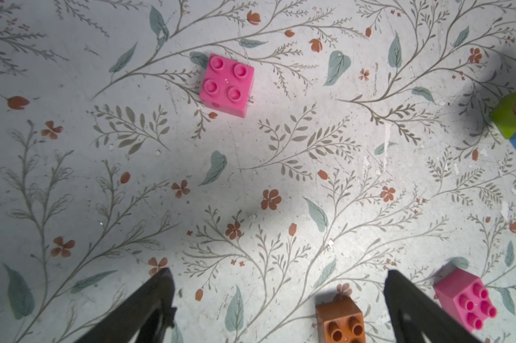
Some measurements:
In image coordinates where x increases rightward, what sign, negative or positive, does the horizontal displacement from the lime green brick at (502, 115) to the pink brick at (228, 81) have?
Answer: negative
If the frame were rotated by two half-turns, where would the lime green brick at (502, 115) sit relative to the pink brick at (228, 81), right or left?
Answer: right
